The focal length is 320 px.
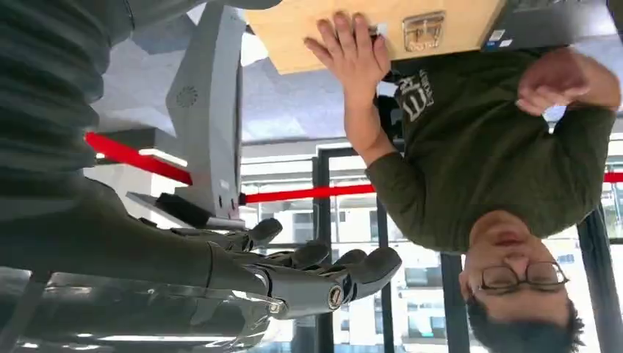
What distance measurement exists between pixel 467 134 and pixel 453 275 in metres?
2.976

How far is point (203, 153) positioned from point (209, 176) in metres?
0.095

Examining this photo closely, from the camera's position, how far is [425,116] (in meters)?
0.879

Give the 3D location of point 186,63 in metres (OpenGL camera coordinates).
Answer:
(-0.498, 0.459, -1.260)

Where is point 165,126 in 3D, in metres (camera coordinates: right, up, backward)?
(-1.369, 0.487, -2.962)

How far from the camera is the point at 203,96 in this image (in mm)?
1222

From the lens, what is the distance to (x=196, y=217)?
1094mm

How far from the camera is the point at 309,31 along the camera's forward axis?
19.72 inches

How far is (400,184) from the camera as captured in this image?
0.787 m

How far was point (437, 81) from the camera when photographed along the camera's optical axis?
84.9cm

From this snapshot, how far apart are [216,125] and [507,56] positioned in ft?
3.241

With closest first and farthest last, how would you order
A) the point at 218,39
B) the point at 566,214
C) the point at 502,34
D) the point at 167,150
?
the point at 502,34 → the point at 566,214 → the point at 218,39 → the point at 167,150

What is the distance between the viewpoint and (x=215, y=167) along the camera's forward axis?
121.3 cm

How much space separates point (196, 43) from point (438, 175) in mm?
1057

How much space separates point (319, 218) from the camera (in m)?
3.619

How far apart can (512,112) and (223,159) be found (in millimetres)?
996

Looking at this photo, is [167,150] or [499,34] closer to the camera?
[499,34]

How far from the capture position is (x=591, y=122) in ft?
2.240

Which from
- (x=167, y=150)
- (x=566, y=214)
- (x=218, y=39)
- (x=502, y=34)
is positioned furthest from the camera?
(x=167, y=150)

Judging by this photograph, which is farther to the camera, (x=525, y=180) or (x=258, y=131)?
(x=258, y=131)

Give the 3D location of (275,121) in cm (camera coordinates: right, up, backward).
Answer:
(-32.8, 52.0, -289.6)

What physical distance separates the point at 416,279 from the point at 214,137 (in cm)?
303.6
